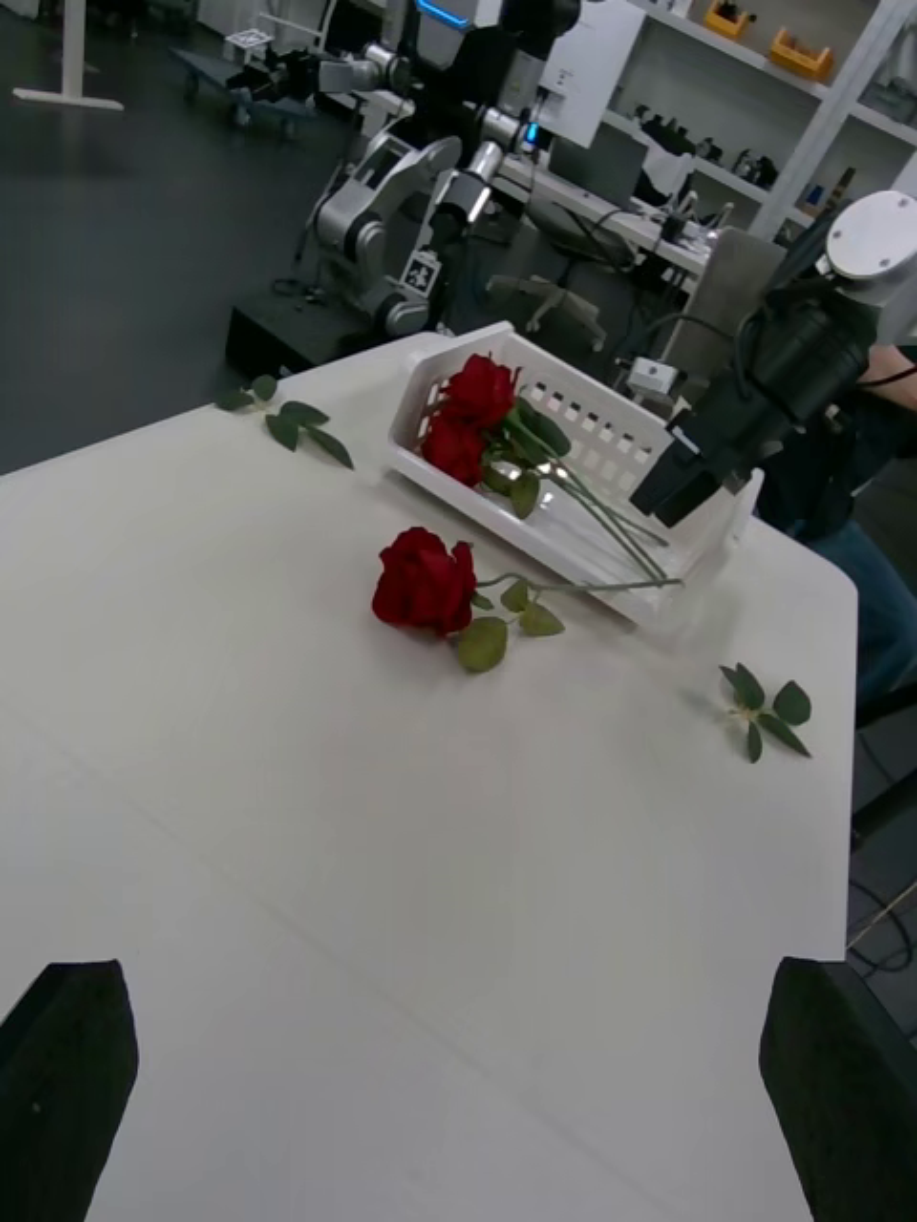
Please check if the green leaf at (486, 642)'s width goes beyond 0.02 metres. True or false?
true
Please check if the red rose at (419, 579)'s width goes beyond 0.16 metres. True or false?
false
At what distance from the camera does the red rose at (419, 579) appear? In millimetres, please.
584 millimetres
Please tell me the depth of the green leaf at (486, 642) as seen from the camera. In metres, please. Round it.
0.61 metres
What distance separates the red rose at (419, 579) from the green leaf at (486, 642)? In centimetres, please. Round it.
8 centimetres
